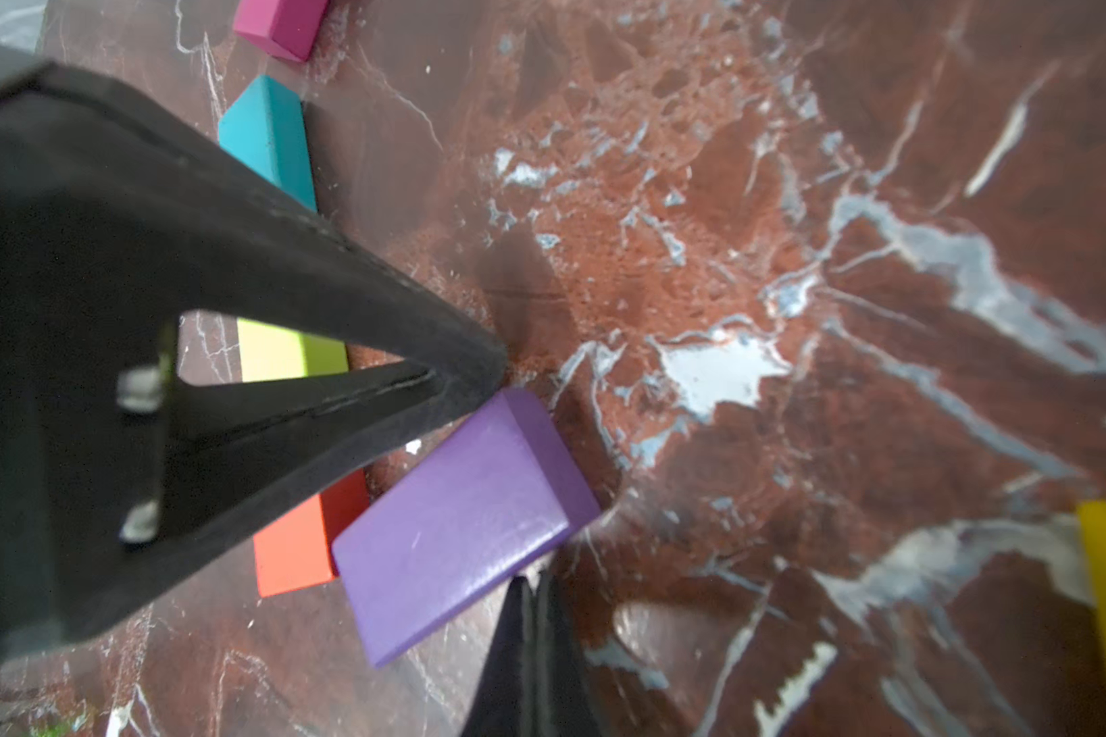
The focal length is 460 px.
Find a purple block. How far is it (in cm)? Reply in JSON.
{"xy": [494, 498], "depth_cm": 8.9}
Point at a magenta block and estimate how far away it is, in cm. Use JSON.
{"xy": [264, 17], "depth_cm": 15.5}
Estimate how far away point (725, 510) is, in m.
0.083
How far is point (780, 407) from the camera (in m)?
0.081
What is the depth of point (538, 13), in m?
0.117
